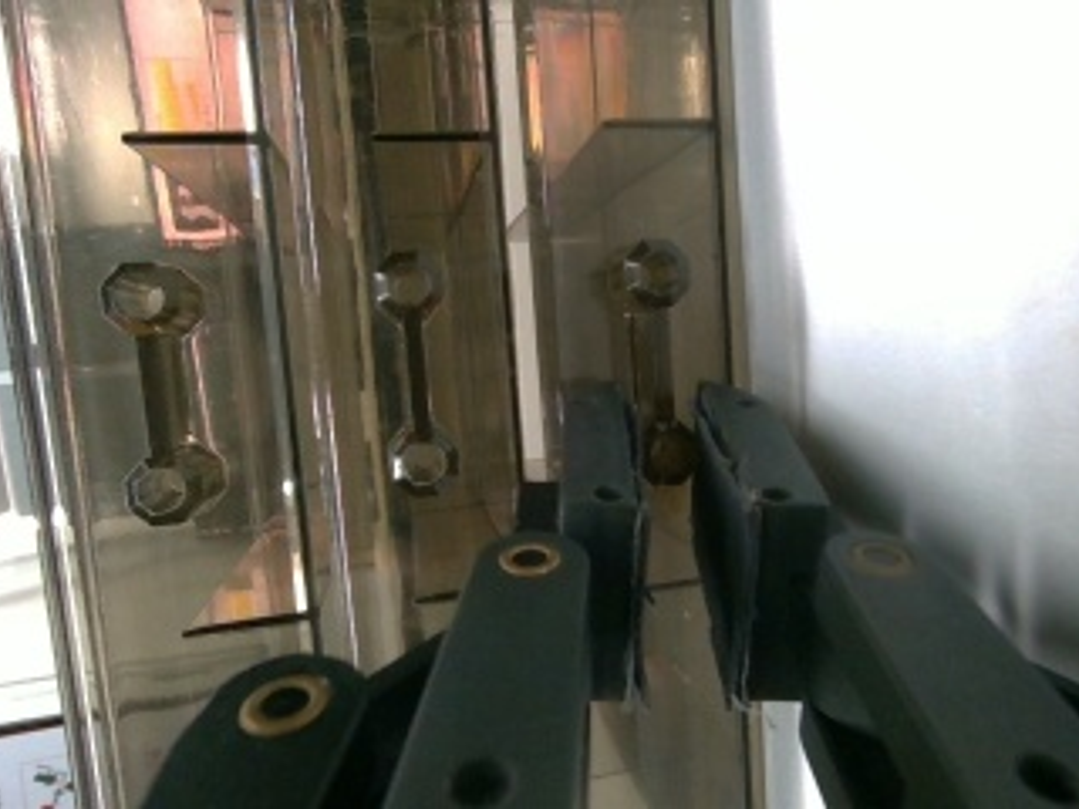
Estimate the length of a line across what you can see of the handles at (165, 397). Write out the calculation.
Physical size ≈ 3.0 cm
Opposite edges: (147, 264), (182, 521)
Size in pixels = √((182 − 147)² + (521 − 264)²) = 259 px
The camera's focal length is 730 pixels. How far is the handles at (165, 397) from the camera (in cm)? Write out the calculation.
Depth = focal length × physical size ÷ size in pixels = 730 × 3.0 ÷ 259 = 8.5 cm
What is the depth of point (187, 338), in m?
0.09
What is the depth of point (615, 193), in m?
0.10
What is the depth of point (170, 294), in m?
0.08
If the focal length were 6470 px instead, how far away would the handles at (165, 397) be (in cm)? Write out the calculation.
Depth = focal length × physical size ÷ size in pixels = 6470 × 3.0 ÷ 259 = 74.9 cm
